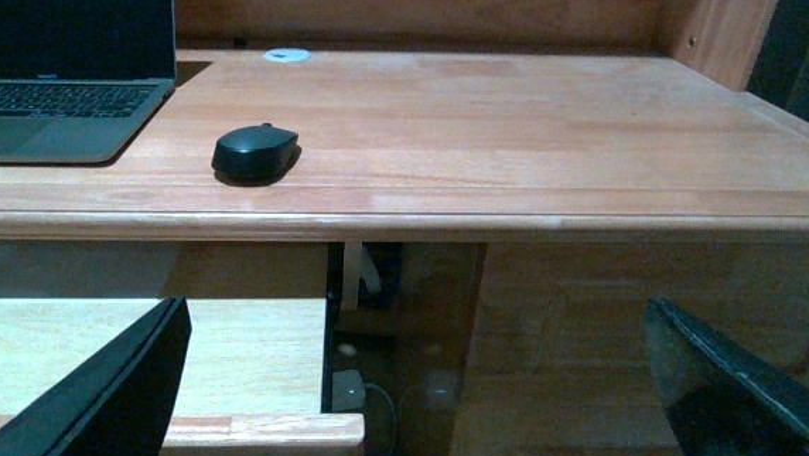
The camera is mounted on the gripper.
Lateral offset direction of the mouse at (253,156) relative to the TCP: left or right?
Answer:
left
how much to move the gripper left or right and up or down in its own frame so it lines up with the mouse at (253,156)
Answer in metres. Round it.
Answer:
left: 0.09, then down: 0.13
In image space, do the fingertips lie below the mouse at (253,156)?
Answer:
yes
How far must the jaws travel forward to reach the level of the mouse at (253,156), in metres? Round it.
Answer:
0.32
